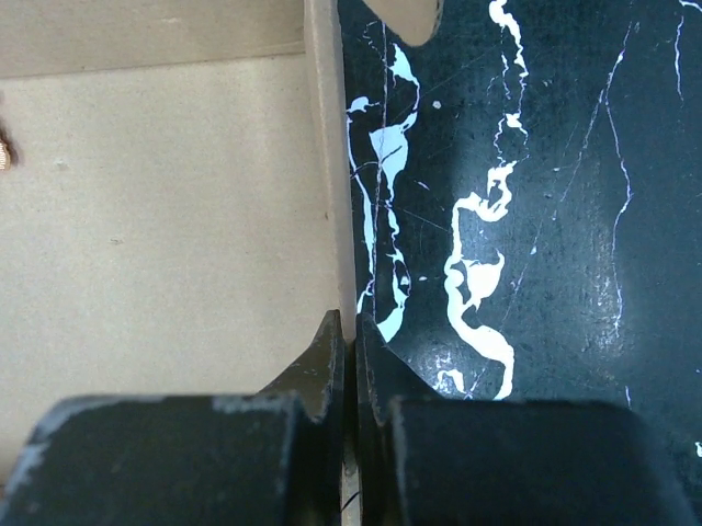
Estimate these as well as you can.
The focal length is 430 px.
Operator: Tell me the distance from the camera to the point at (360, 341). I need it in mm. Roughly is fine. Digits only.
Robot: 115
Operator: How far does the point at (18, 233) lie from the point of view of this shot? I need it in mm. Roughly is fine. Digits only.
Robot: 177
Operator: The point at (54, 357): more than 500 millimetres from the lens or not?
Robot: nope
Operator: what is distance of the point at (646, 78) to the camera
I need it in mm. Roughly is fine. Digits only.
Robot: 148
Operator: For this image, determine the depth of the point at (159, 137). I need it in mm. Roughly is fine. Digits only.
Robot: 165
Operator: Say whether the point at (541, 282) is located less than 200 millimetres from the camera that shot this.
Robot: yep
